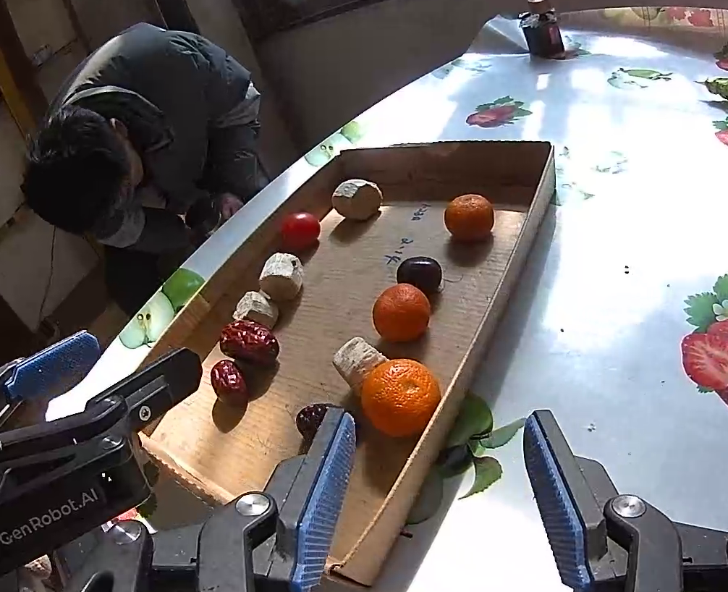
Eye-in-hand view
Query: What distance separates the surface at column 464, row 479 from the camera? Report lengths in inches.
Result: About 7.0 in
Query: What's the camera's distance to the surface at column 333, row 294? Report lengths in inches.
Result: About 11.8 in
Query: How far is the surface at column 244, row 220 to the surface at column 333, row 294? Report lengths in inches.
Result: About 6.2 in
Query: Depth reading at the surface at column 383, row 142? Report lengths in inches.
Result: About 18.6 in
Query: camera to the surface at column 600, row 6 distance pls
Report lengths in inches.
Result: About 36.4 in
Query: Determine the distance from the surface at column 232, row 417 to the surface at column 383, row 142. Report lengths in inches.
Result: About 13.4 in
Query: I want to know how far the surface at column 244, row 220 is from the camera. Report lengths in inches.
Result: About 15.9 in
